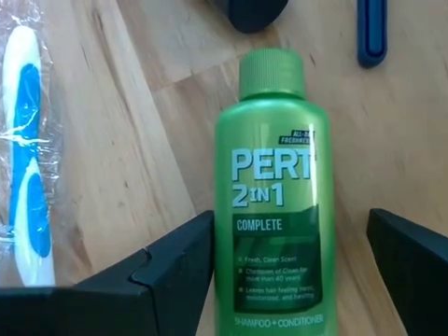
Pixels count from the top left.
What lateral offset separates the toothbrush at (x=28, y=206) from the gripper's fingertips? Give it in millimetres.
94 left
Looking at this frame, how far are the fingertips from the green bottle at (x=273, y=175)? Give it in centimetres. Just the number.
3.1
